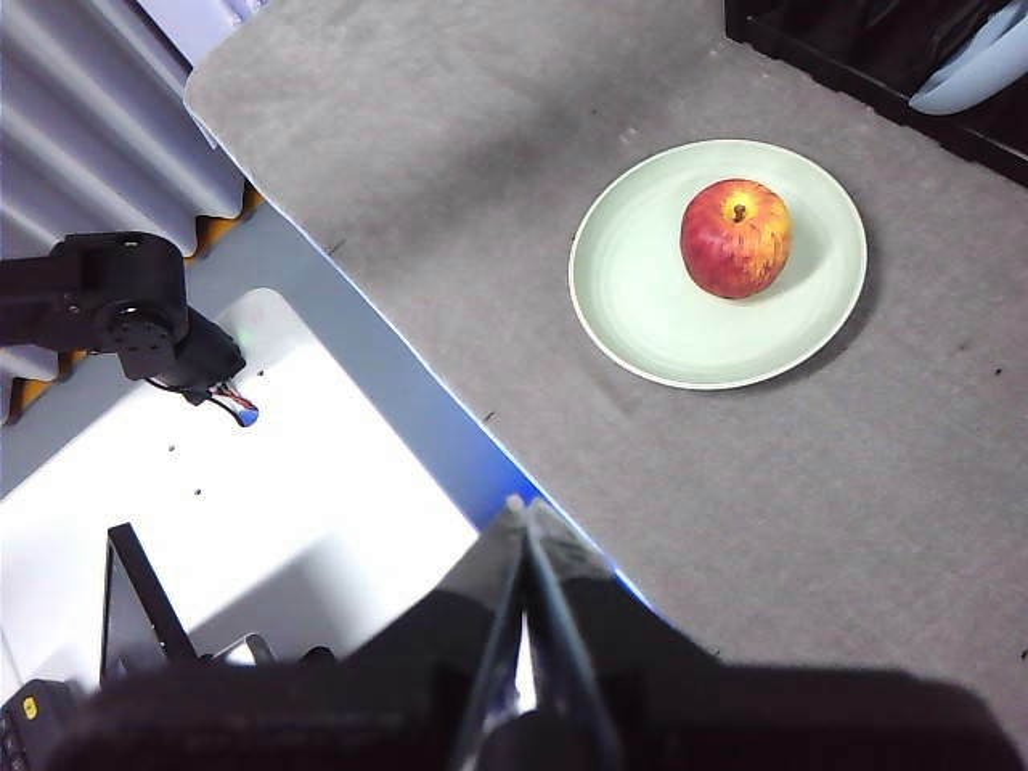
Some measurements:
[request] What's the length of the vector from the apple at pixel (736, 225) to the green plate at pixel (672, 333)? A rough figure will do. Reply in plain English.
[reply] As the crow flies, the apple at pixel (736, 225) to the green plate at pixel (672, 333) is 90 mm.
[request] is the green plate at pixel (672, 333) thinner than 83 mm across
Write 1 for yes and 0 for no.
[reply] 0
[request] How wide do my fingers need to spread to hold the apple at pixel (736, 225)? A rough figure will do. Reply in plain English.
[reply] Edge to edge, the apple at pixel (736, 225) spans 67 mm.
